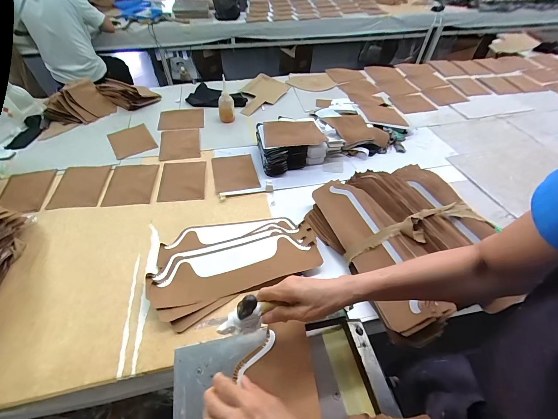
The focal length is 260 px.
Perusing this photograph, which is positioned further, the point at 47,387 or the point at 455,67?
the point at 455,67

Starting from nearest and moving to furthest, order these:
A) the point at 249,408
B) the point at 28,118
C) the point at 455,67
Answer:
1. the point at 249,408
2. the point at 28,118
3. the point at 455,67

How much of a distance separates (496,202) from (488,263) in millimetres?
661

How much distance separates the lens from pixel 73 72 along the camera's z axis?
6.799 feet

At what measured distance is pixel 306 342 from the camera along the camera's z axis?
17.51 inches

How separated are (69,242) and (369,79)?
58.51 inches

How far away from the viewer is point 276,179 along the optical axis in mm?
873

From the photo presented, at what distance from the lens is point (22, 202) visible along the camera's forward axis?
2.643 ft

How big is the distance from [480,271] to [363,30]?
2600 mm

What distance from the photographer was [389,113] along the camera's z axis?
1136mm

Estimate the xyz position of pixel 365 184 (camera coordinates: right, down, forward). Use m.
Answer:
(0.252, -0.074, 0.768)

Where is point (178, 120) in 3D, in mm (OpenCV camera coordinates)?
(-424, -377, 1093)

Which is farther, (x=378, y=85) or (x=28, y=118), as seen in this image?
(x=378, y=85)

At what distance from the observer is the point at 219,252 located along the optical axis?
68.1cm

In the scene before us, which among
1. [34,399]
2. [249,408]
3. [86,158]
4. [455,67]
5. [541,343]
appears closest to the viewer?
[541,343]

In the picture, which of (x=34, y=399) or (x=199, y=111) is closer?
(x=34, y=399)

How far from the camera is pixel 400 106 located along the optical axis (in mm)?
1256

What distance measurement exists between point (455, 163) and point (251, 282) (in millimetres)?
906

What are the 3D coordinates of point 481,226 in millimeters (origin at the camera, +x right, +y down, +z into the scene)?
(518, 44, 682)

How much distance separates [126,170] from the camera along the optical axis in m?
0.910

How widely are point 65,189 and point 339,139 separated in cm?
94.8

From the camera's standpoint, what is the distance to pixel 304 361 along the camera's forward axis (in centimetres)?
42.7

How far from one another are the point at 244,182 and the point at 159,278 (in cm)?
40.4
